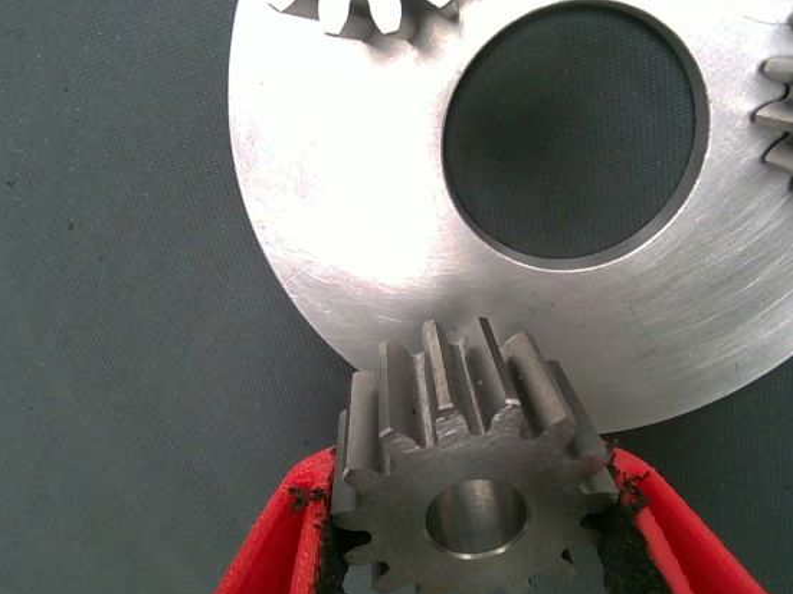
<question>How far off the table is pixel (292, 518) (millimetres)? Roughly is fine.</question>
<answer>65 mm</answer>
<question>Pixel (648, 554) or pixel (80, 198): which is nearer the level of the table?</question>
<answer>pixel (80, 198)</answer>
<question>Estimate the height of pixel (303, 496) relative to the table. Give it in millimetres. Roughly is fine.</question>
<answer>62 mm</answer>
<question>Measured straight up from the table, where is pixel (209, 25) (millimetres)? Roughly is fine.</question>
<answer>0 mm</answer>
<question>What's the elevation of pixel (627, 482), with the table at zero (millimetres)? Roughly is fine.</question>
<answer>57 mm</answer>
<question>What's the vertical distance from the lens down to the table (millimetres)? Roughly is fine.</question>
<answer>121 mm</answer>
